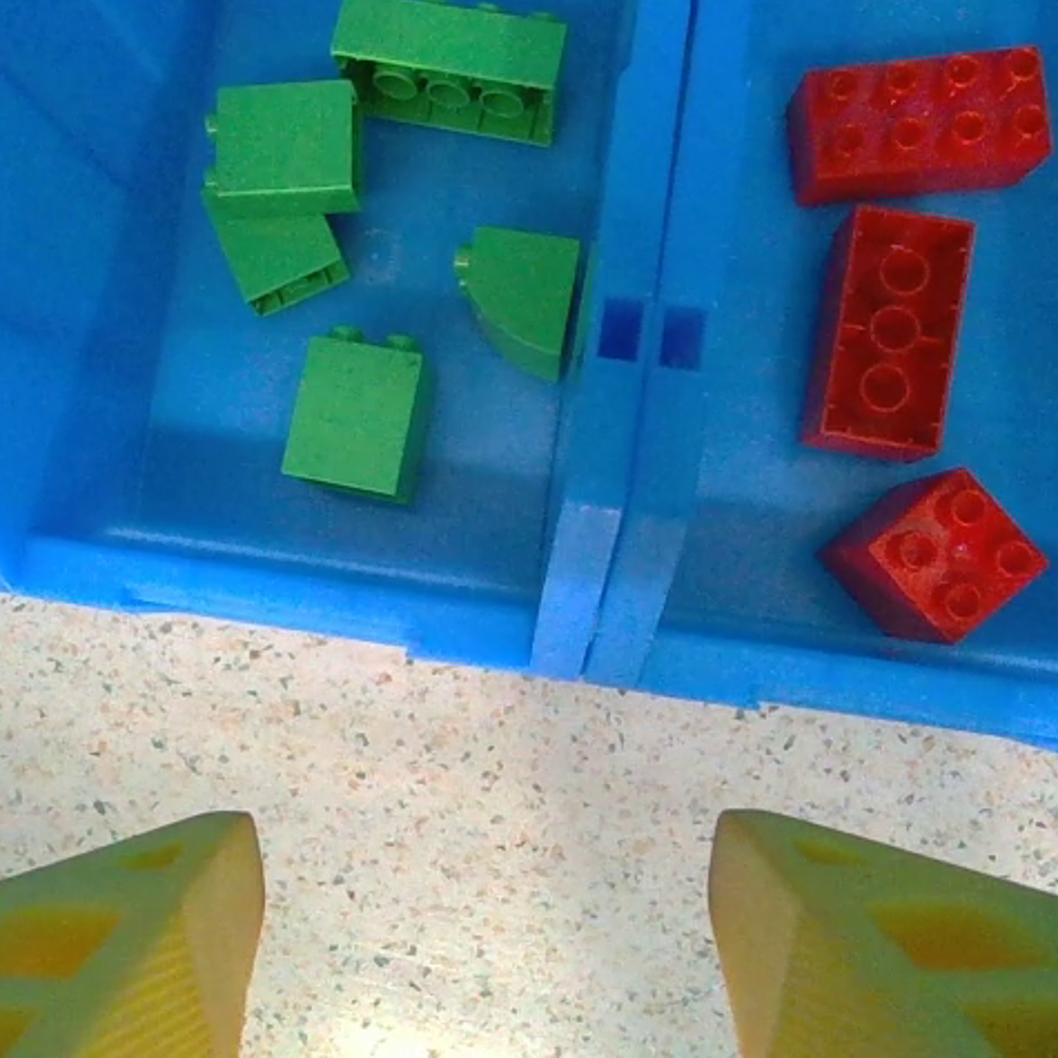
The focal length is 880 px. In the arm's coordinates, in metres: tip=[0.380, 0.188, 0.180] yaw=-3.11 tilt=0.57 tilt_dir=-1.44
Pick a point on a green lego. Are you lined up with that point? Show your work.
Green lego: pixel (426, 61)
Where the gripper would land: (517, 711)
Offset right in the picture ≈ -0.021 m
Offset up in the picture ≈ 0.179 m
Picture right, in the arm's axes = (cos(yaw), sin(yaw)) = (cos(-3.11), sin(-3.11)) = (-1.000, -0.032)
Picture up, in the arm's axes = (-sin(yaw), cos(yaw)) = (0.032, -1.000)
Move = offset right * picture right + offset up * picture up = -0.021 * (-1.000, -0.032) + 0.179 * (0.032, -1.000) = (0.027, -0.178) m
New position = tip + move = (0.380, 0.188) + (0.027, -0.178) = (0.407, 0.010) m
Distance to move = sqrt(0.027^2 + (-0.178)^2) = 0.180 m
Lined up (within 0.02 m)? 0.180 >= 0.02, so no
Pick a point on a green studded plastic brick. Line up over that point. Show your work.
Green studded plastic brick: pixel (286, 139)
Where the gripper would land: (517, 711)
Offset right in the picture ≈ -0.060 m
Offset up in the picture ≈ 0.159 m
Picture right, in the arm's axes = (cos(yaw), sin(yaw)) = (cos(-3.11), sin(-3.11)) = (-1.000, -0.032)
Picture up, in the arm's axes = (-sin(yaw), cos(yaw)) = (0.032, -1.000)
Move = offset right * picture right + offset up * picture up = -0.060 * (-1.000, -0.032) + 0.159 * (0.032, -1.000) = (0.065, -0.157) m
New position = tip + move = (0.380, 0.188) + (0.065, -0.157) = (0.445, 0.031) m
Distance to move = sqrt(0.065^2 + (-0.157)^2) = 0.170 m
Lined up already (within 0.02 m)? 0.170 >= 0.02, so no
